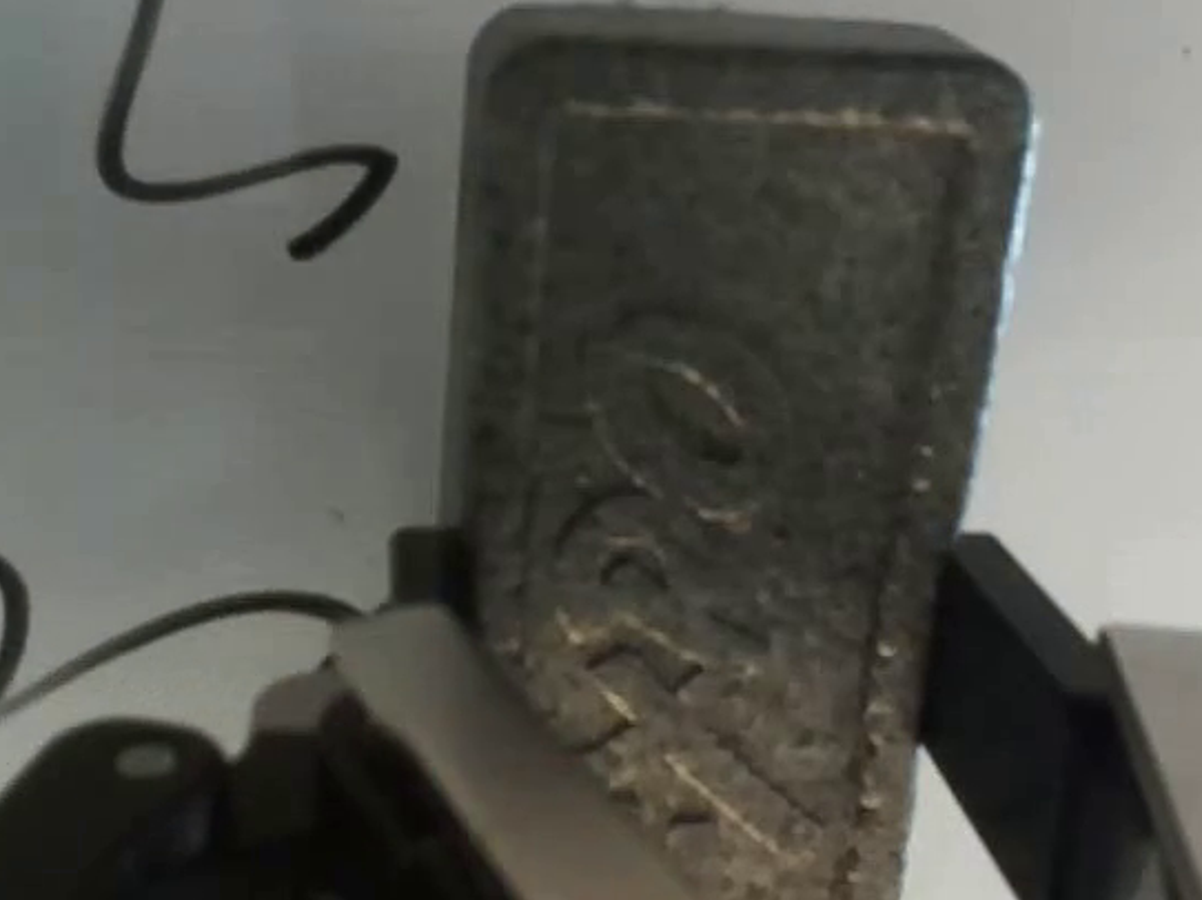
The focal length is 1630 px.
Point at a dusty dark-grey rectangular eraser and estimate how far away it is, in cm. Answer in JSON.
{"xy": [737, 205], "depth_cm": 15.5}
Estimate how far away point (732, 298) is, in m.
0.157
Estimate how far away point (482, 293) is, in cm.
15.8
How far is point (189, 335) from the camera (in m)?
0.214
